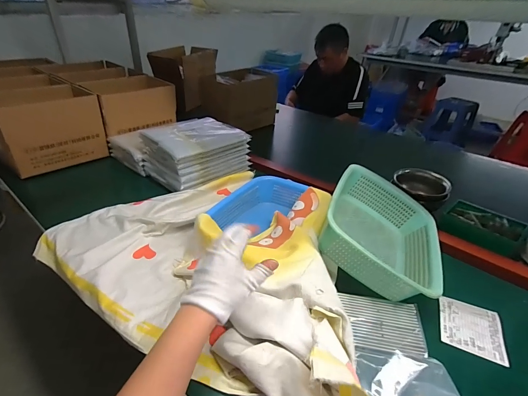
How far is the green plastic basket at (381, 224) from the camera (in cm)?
60.0
